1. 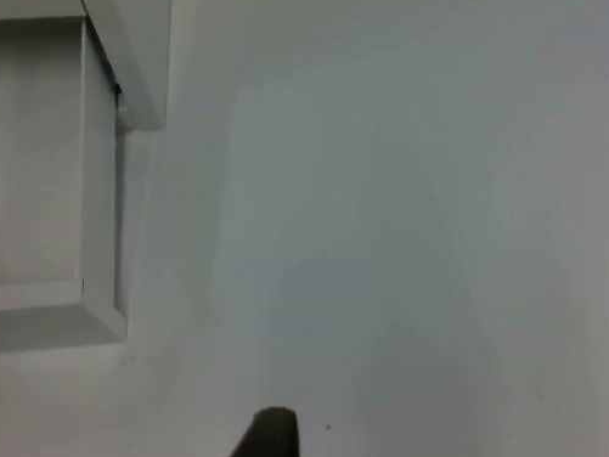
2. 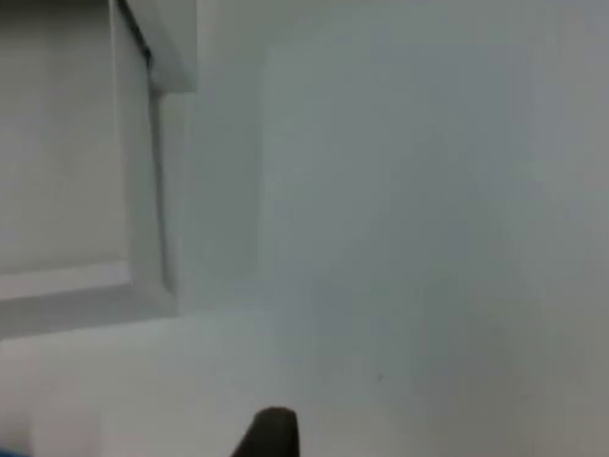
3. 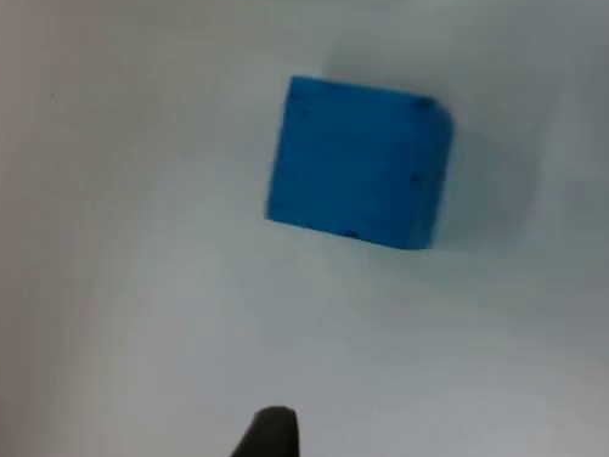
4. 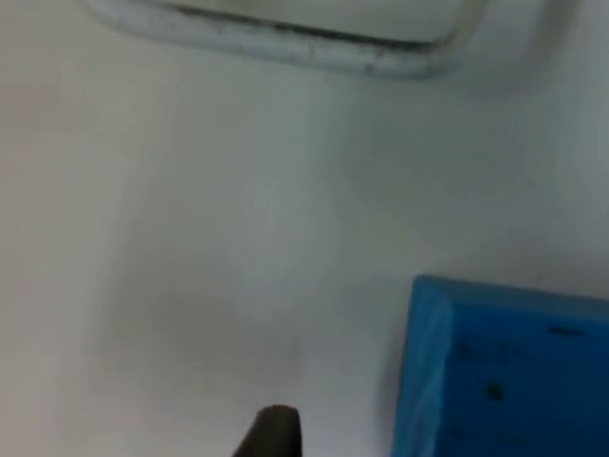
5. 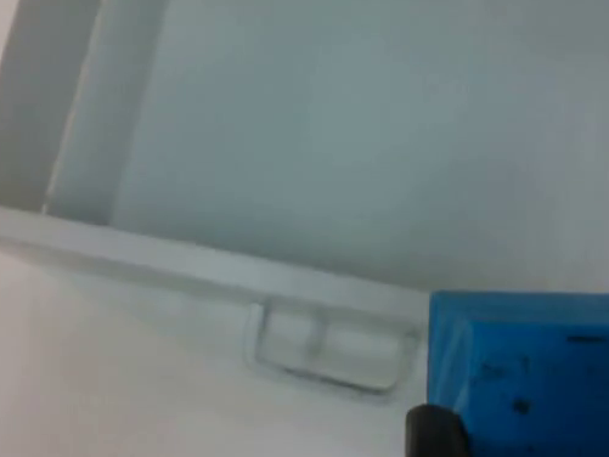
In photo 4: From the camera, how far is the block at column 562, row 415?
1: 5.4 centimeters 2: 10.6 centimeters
2: 10.6 centimeters
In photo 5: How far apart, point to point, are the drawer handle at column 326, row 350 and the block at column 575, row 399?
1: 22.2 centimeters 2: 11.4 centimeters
1: 22.2 centimeters
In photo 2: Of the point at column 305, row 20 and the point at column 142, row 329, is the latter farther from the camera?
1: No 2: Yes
1: No
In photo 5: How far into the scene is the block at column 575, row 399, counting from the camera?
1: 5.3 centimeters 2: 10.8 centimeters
2: 10.8 centimeters
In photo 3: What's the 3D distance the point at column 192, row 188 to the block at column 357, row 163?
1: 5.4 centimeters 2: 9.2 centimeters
2: 9.2 centimeters
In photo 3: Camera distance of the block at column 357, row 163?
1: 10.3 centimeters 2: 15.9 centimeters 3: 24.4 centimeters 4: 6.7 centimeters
3: 24.4 centimeters
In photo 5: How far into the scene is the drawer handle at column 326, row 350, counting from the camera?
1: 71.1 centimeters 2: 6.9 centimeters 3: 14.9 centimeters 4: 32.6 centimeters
4: 32.6 centimeters
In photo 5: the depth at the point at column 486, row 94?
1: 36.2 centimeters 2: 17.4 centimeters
1: 36.2 centimeters
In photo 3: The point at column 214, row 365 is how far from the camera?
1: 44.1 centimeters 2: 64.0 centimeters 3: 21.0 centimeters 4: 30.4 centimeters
4: 30.4 centimeters
